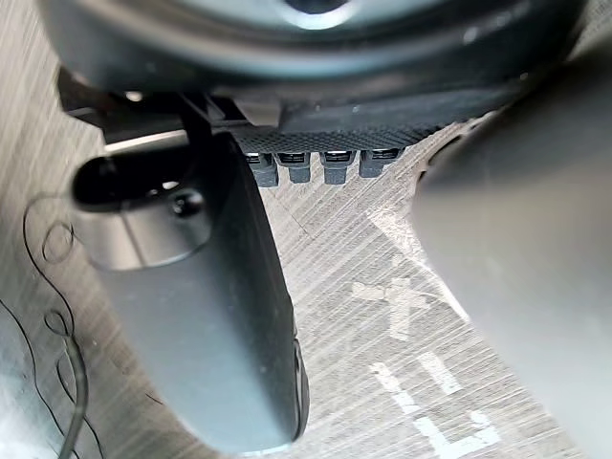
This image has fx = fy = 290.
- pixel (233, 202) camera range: 0.058 metres
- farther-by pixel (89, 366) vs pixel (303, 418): 1.089 metres
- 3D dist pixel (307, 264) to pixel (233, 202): 0.647 metres
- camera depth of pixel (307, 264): 0.700 metres
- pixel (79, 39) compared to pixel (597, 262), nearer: pixel (79, 39)
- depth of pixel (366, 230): 0.622 metres
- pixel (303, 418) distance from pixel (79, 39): 0.112 metres
